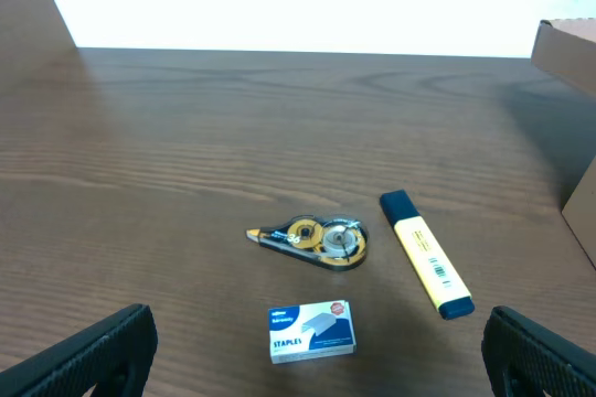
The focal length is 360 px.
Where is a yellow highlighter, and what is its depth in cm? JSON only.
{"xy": [449, 293], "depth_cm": 24.0}
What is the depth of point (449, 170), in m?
0.355
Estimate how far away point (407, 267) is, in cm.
27.3
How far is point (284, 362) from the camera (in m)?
0.220
